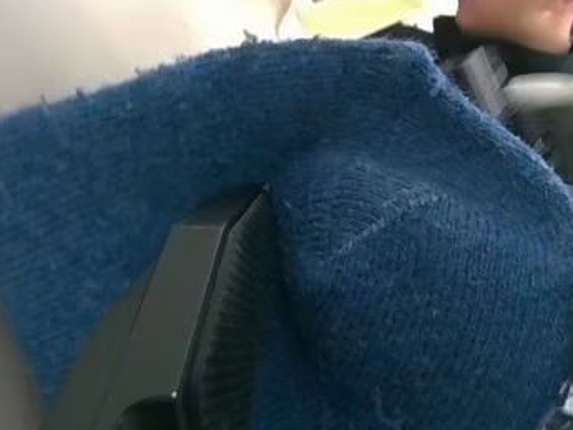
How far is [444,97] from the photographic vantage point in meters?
0.09

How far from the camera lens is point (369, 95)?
0.09 m

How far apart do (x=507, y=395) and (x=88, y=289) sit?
0.187ft

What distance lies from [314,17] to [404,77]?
0.48m

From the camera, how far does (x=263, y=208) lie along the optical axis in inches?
3.70

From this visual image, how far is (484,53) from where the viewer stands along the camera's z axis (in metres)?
0.19

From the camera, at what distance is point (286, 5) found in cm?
47.9

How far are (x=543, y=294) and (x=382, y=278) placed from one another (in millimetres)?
21

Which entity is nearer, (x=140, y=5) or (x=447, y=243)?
(x=447, y=243)

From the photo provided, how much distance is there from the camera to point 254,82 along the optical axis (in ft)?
0.30

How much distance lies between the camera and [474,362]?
8.3 centimetres

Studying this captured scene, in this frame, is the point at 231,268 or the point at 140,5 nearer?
the point at 231,268

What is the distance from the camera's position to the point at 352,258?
84 millimetres

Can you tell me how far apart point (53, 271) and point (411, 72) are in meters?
0.06

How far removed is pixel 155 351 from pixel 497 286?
4.2cm

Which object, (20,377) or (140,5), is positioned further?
(140,5)

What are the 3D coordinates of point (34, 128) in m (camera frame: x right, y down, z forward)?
(-0.035, -0.012, 0.093)

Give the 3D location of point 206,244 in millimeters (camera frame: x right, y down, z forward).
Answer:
(-10, 4, 86)

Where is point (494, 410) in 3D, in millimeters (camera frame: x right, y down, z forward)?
(26, 25, 82)

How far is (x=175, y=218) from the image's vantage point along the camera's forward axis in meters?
0.10

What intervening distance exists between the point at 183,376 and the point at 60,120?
1.83 inches
